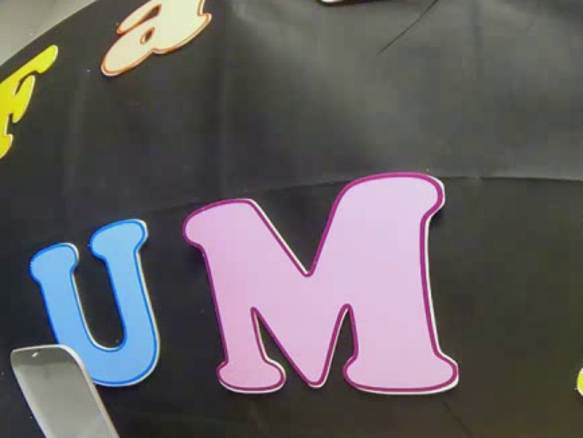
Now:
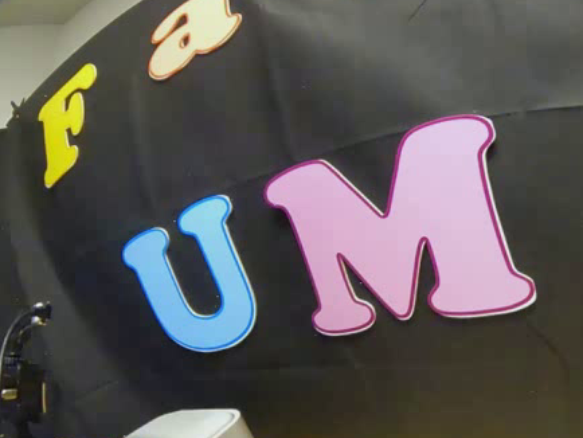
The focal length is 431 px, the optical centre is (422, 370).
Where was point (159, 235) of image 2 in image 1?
[68, 252]
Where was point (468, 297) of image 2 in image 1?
[386, 373]
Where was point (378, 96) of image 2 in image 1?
[326, 134]
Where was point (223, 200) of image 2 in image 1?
[140, 226]
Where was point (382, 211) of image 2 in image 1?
[306, 269]
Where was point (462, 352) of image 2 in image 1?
[374, 424]
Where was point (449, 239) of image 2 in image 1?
[374, 310]
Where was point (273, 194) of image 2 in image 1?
[192, 229]
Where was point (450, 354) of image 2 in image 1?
[361, 424]
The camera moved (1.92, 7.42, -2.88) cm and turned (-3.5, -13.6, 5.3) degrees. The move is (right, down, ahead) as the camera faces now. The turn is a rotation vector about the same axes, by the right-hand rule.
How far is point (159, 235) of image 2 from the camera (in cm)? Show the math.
Match in image 1: (68, 252)
Lens distortion: too large to triangulate
Depth by eye ≈ 64.5 cm
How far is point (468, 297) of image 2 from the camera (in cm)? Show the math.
Match in image 1: (386, 373)
Lens distortion: too large to triangulate
Depth by eye ≈ 55.6 cm
